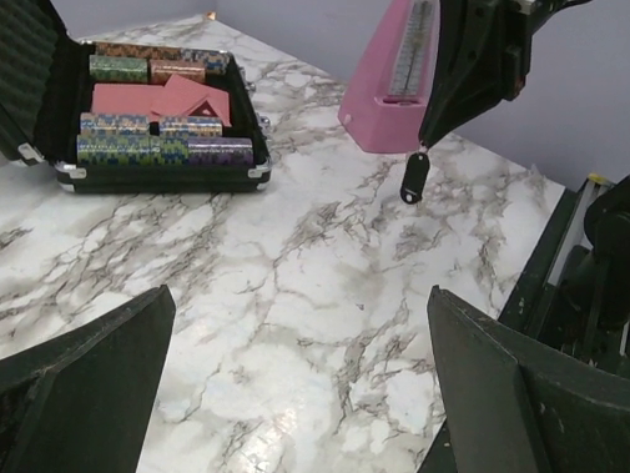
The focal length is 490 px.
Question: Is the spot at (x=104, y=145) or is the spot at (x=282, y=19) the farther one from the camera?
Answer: The spot at (x=282, y=19)

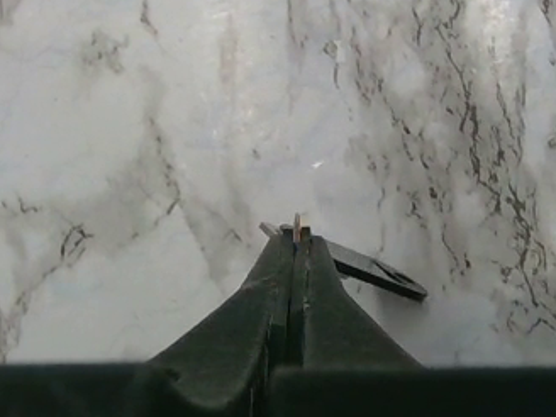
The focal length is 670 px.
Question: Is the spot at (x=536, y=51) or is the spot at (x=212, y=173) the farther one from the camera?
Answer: The spot at (x=212, y=173)

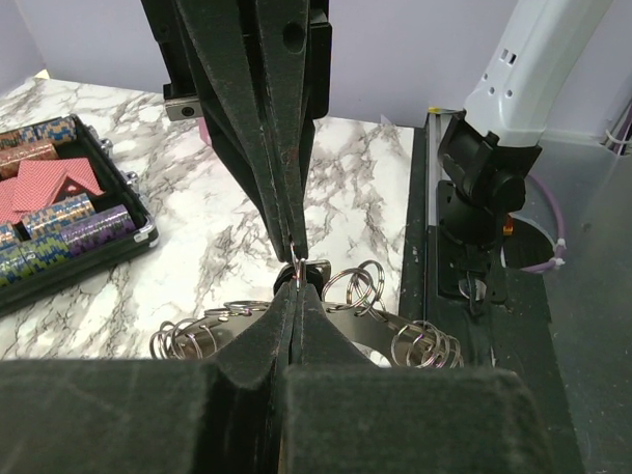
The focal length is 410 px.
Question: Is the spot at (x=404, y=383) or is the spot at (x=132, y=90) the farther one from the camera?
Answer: The spot at (x=132, y=90)

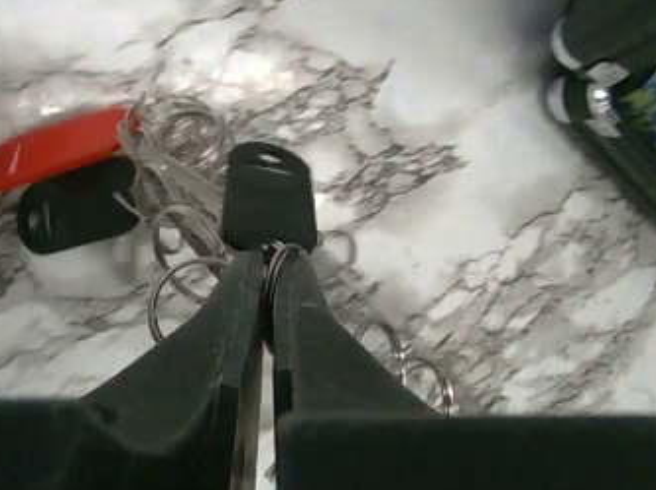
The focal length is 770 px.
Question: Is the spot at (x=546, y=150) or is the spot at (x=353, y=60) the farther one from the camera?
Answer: The spot at (x=546, y=150)

